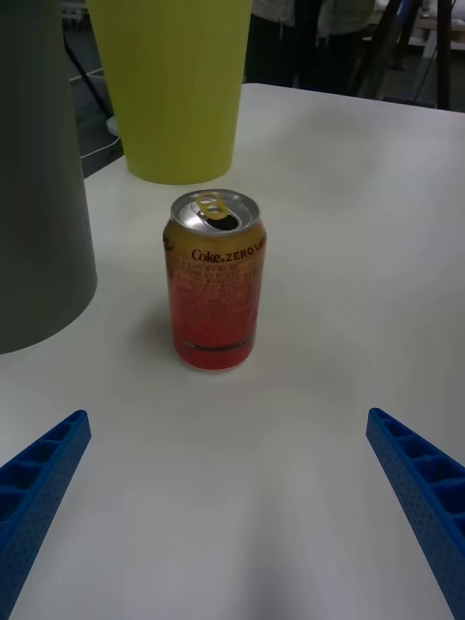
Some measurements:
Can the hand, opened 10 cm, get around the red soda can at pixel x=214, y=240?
yes
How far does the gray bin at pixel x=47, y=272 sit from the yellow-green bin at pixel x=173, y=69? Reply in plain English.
Going straight from the yellow-green bin at pixel x=173, y=69 to the gray bin at pixel x=47, y=272 covers 28.6 cm.
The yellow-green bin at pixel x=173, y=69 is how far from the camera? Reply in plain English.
Measured from the camera, the yellow-green bin at pixel x=173, y=69 is 42.2 cm away.
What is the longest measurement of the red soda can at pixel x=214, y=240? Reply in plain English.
Based on the photo, the length of the red soda can at pixel x=214, y=240 is estimated at 13.0 cm.
